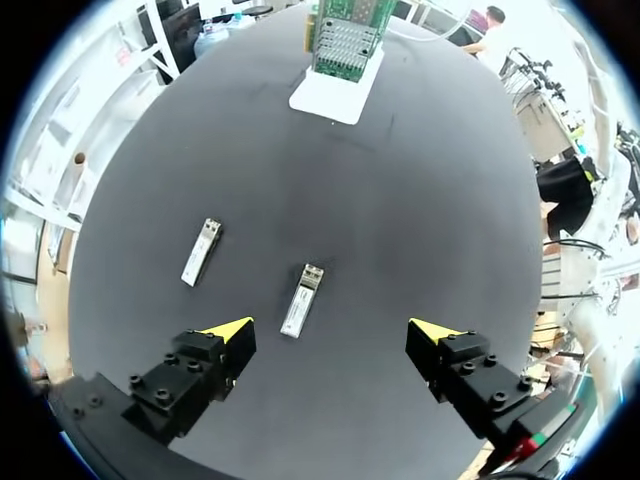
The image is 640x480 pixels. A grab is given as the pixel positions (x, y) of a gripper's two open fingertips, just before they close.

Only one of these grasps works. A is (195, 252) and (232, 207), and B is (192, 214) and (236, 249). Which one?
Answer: B

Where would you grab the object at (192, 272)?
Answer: [[196, 225], [225, 245]]

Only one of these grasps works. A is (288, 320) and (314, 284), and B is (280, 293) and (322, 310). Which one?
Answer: B

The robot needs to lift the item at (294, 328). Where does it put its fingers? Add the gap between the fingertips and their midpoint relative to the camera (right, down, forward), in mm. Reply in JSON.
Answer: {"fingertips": [[279, 293], [323, 310]], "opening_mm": 37, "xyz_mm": [-22, 45, 158]}

